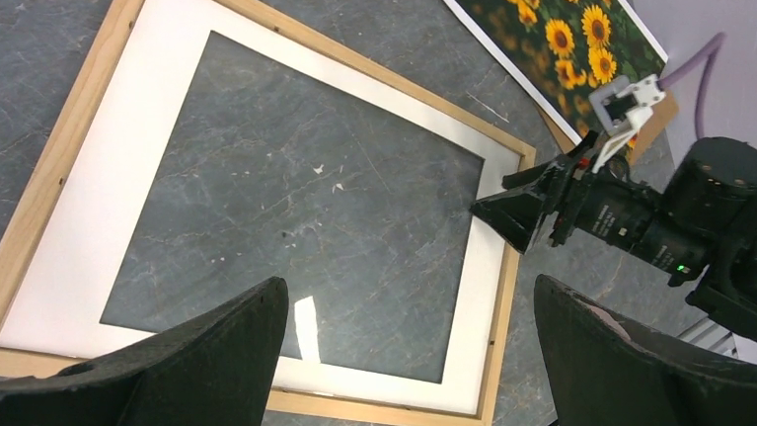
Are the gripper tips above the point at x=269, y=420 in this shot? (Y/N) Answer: Y.
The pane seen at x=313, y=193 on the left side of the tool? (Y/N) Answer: Y.
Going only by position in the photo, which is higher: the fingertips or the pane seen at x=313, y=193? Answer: The pane seen at x=313, y=193.
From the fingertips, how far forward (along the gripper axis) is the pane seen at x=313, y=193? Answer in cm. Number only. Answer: 20.3
